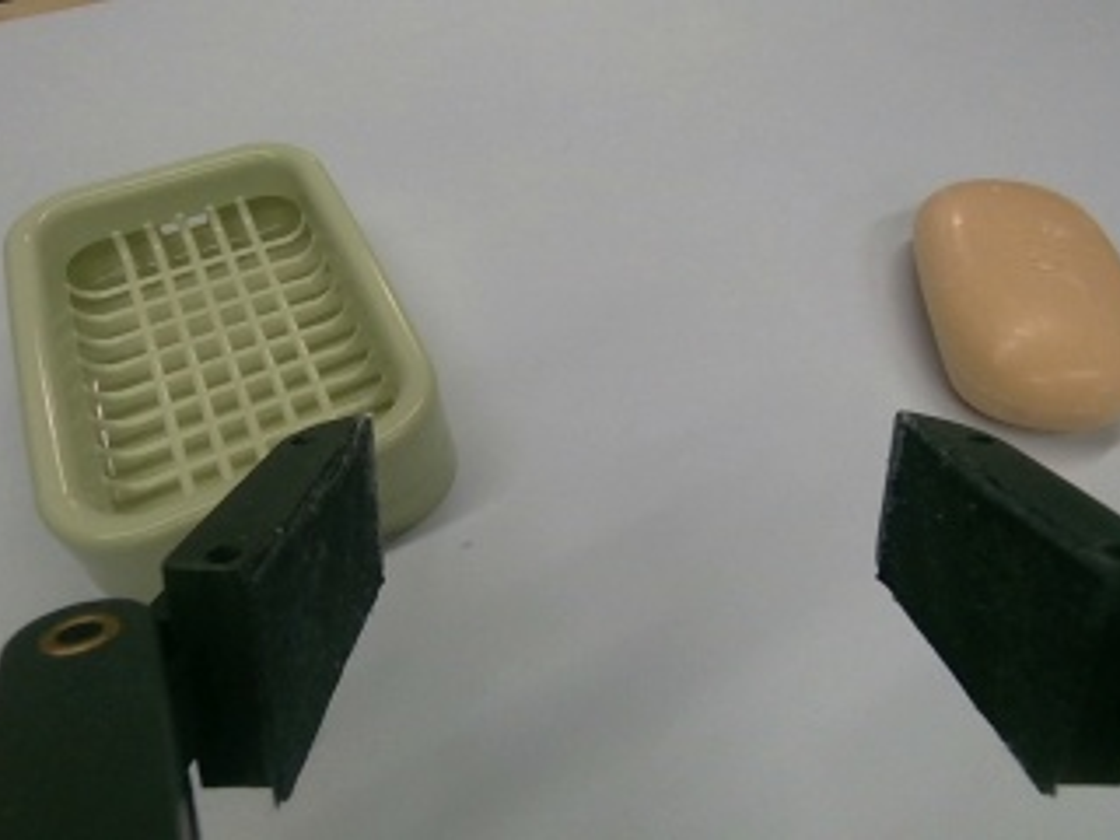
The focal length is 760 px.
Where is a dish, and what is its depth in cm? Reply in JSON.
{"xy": [222, 362], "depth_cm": 19.2}
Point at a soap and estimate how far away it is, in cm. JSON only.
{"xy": [1030, 306], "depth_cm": 19.8}
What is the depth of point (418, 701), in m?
0.158
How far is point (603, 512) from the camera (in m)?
0.186
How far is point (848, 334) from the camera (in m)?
0.224
